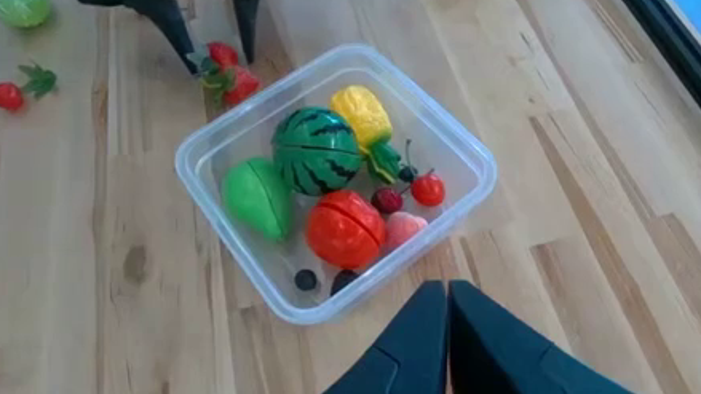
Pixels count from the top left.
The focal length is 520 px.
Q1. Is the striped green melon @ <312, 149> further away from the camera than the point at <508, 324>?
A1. yes

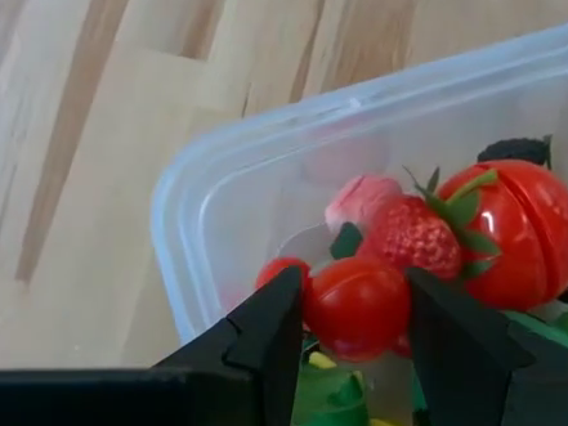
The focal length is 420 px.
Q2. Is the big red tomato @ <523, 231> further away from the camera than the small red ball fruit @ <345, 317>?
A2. yes

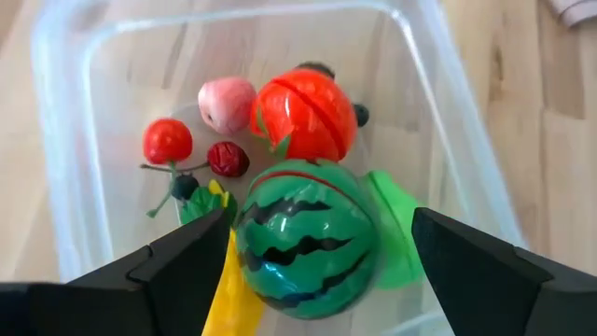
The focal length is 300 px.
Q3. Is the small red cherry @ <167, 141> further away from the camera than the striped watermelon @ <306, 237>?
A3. yes

